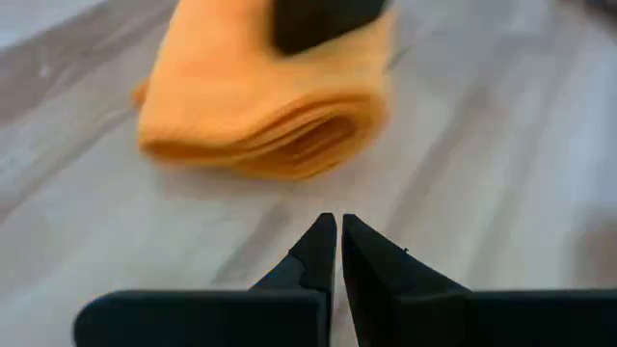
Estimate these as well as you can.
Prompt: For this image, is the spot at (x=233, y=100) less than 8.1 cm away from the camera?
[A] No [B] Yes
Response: [A] No

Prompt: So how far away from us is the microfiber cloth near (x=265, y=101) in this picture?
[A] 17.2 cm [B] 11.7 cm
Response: [B] 11.7 cm

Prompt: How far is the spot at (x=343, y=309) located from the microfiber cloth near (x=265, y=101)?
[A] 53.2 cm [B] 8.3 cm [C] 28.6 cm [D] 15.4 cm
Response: [B] 8.3 cm

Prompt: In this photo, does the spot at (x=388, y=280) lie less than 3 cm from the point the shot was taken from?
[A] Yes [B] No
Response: [B] No

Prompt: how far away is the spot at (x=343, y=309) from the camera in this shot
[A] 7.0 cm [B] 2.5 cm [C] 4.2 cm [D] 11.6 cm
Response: [D] 11.6 cm

